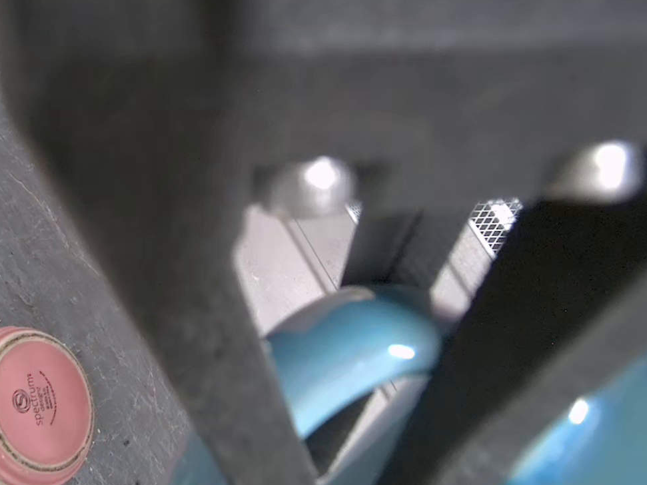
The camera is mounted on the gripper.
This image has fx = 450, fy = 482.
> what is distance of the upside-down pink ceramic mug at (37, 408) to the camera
21.3 centimeters
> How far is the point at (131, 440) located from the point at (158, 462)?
4.3 centimeters
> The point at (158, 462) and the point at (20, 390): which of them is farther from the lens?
the point at (158, 462)
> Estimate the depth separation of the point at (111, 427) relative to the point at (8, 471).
23.0 centimeters
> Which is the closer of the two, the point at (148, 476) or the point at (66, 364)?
the point at (66, 364)
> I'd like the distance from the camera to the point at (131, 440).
42.7 centimeters
